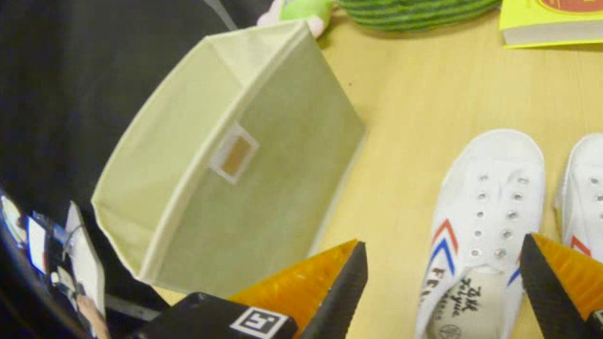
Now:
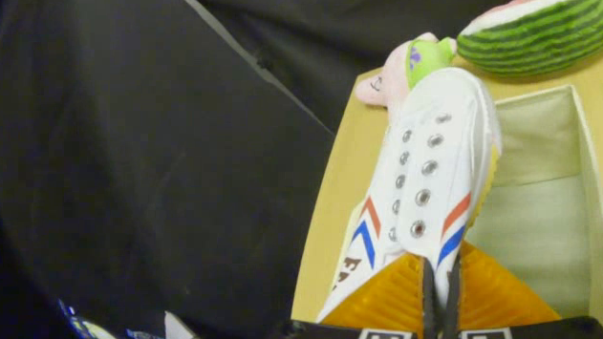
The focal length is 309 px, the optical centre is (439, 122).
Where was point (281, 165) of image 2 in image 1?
hidden
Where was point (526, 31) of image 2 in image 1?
out of view
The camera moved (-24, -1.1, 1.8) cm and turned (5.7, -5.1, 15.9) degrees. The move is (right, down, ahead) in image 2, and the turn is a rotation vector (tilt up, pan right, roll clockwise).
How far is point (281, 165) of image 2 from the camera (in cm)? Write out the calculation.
Same point in image 1: hidden, so can't triangulate
Depth by eye ≈ 82.5 cm
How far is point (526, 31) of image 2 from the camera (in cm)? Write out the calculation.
Same point in image 1: out of view, so can't triangulate
Depth by eye ≈ 41.4 cm
